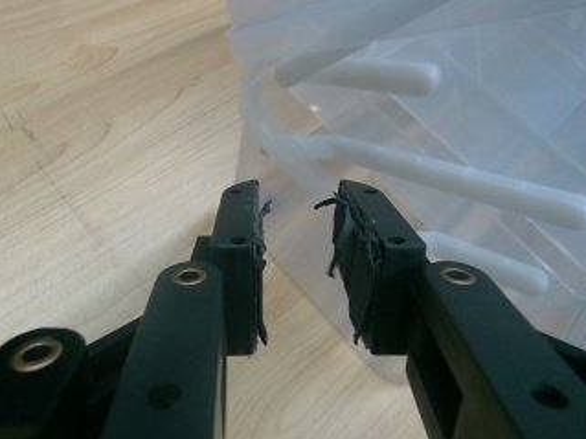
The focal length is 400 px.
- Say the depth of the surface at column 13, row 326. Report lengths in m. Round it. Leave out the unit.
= 0.21
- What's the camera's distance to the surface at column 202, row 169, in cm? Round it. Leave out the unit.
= 28
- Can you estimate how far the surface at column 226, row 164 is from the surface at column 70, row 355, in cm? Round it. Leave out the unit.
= 23
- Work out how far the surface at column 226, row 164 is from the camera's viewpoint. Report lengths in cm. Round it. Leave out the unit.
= 28
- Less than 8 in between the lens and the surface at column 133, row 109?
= no
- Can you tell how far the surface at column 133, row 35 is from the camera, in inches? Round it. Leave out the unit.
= 13
